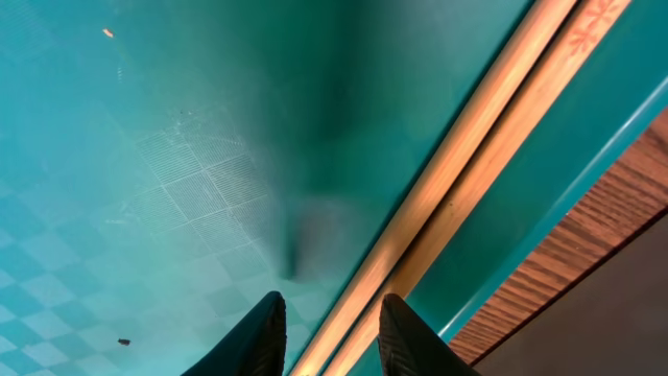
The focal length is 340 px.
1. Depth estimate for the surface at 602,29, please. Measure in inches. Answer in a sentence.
The surface at 602,29 is at a depth of 2.8 in.
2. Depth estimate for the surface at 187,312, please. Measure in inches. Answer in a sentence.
The surface at 187,312 is at a depth of 4.5 in.
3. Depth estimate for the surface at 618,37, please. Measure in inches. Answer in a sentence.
The surface at 618,37 is at a depth of 2.8 in.
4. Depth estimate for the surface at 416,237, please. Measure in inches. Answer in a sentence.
The surface at 416,237 is at a depth of 3.9 in.
